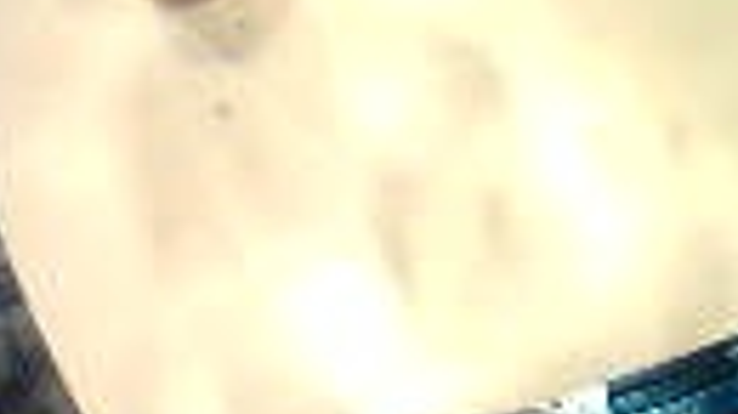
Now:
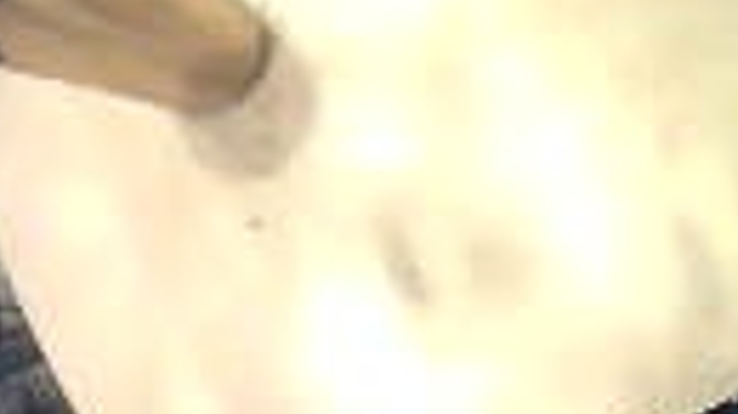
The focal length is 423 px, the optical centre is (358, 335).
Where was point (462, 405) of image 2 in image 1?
[431, 316]
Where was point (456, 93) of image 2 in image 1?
out of view
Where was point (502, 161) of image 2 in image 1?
[483, 53]
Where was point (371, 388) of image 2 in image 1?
[334, 292]
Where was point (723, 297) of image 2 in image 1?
[721, 221]
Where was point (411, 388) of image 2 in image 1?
[376, 293]
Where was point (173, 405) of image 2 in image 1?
[130, 309]
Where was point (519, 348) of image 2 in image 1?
[495, 254]
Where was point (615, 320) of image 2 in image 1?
[602, 231]
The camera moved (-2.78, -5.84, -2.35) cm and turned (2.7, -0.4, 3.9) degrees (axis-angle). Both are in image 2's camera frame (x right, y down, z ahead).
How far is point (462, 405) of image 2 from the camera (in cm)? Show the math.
Same point in image 1: (431, 316)
Lens distortion: small
Without the rotation = (431, 316) rotated by (-2.7, 0.4, -3.9) degrees = (433, 331)
Disparity in y = 331 - 405 = -74 px
Pixels from centre = 331 - 335 = -4 px
Depth = (focal length * move down - pixels from centre * move ahead) / disparity = (423 * (-5.84) - (-4) * (-2.35)) / (-74) = (-2470.32 - 9.4) / (-74) = -2479.72 / (-74) = 33.5 cm
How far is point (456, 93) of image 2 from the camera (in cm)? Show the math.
Same point in image 1: out of view, so can't triangulate
Depth by eye ~ 26.4 cm
